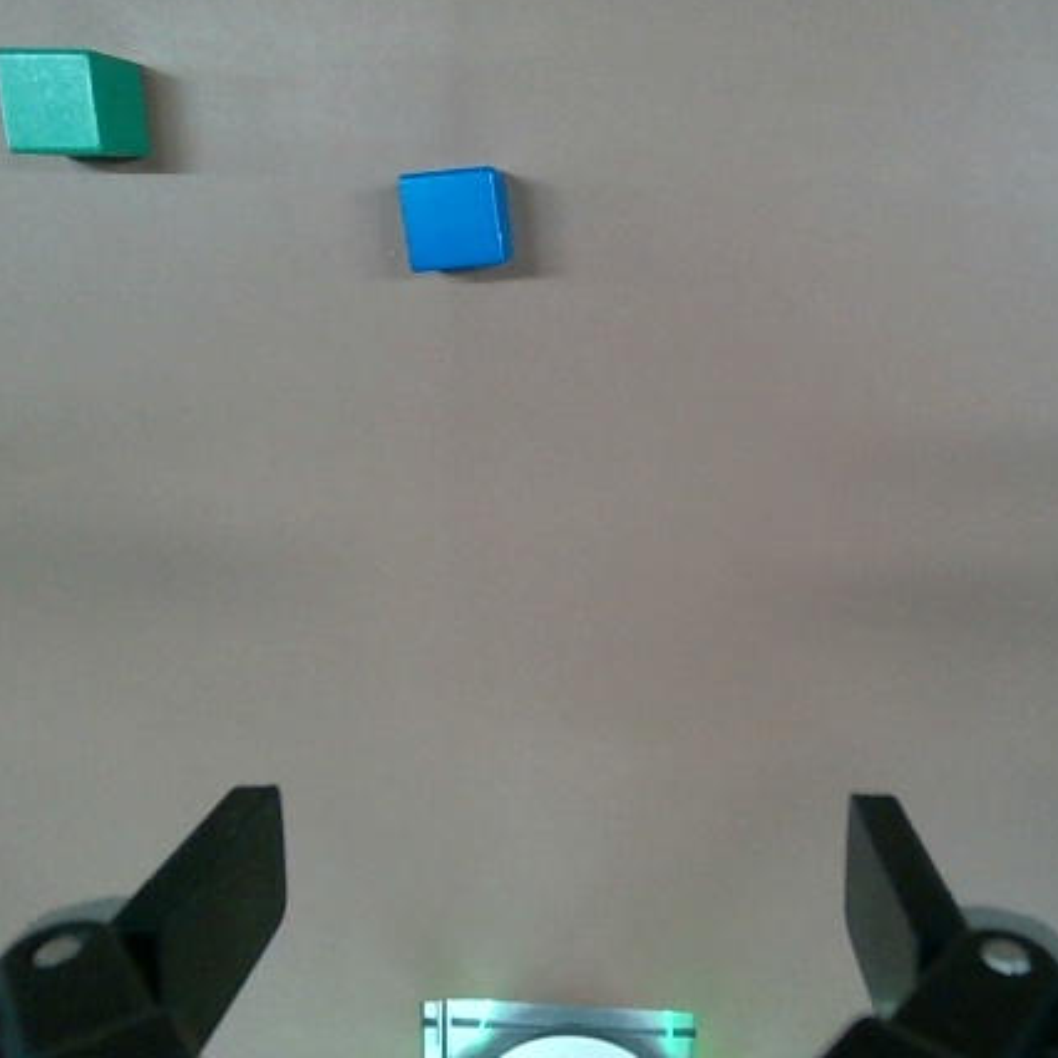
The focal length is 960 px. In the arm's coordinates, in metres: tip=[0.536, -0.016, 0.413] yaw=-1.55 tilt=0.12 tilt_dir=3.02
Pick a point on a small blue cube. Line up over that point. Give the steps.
Small blue cube: pixel (453, 212)
Going straight down, the gripper lands at: (625, 403)
Offset right in the image ≈ -0.087 m
Offset up in the image ≈ 0.110 m
Image right, in the arm's axes = (cos(yaw), sin(yaw)) = (cos(-1.55), sin(-1.55)) = (0.021, -1.000)
Image up, in the arm's axes = (-sin(yaw), cos(yaw)) = (1.000, 0.021)
Move = offset right × image right + offset up × image up = -0.087 × (0.021, -1.000) + 0.110 × (1.000, 0.021) = (0.108, 0.089) m
Target = tip + move = (0.536, -0.016) + (0.108, 0.089) = (0.644, 0.073) m
Length of the move = √(0.108² + 0.089²) = 0.140 m
Lined up before the move (within 0.02 m)? 0.140 ≥ 0.02, so no
